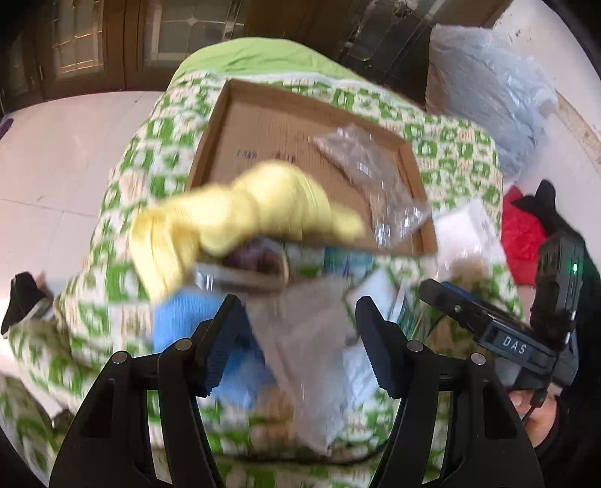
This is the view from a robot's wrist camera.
### Nearer to camera: point (337, 443), or the green-and-white quilt located at (157, 131)?
point (337, 443)

### Nearer to camera: the blue cloth located at (180, 323), or the grey packet located at (311, 337)?
blue cloth

### Nearer to camera: the shallow cardboard tray located at (240, 124), or point (376, 432)?
point (376, 432)

